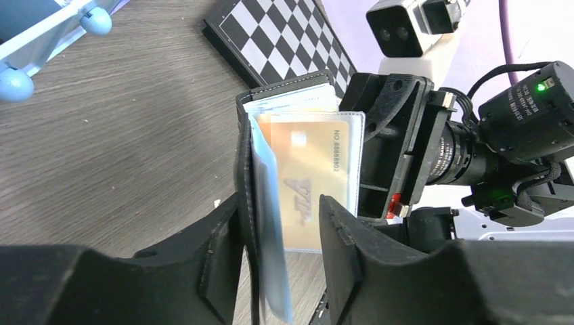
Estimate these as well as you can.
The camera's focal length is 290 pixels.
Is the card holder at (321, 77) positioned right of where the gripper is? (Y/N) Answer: Y
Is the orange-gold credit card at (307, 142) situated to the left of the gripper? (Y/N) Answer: N
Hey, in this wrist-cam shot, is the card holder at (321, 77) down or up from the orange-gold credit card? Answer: up
